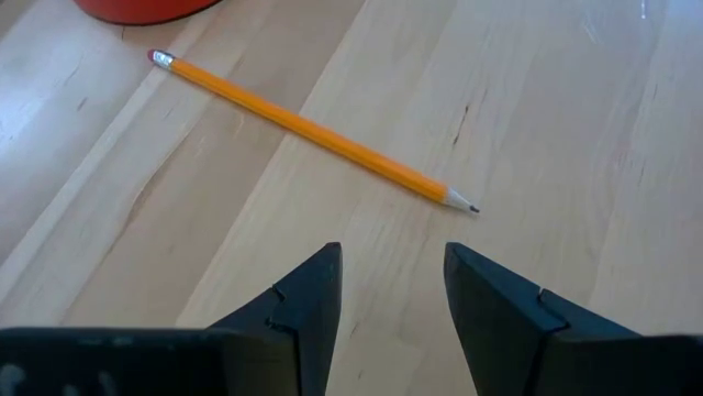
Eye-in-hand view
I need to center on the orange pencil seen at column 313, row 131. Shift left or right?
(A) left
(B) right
(A)
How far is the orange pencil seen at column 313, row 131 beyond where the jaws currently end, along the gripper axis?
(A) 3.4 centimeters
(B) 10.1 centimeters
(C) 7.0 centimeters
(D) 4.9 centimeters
(C)
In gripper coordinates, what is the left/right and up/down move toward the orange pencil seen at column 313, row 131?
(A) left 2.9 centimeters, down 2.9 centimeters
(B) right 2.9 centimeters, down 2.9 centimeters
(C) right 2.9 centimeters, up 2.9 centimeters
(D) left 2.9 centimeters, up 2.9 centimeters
(D)
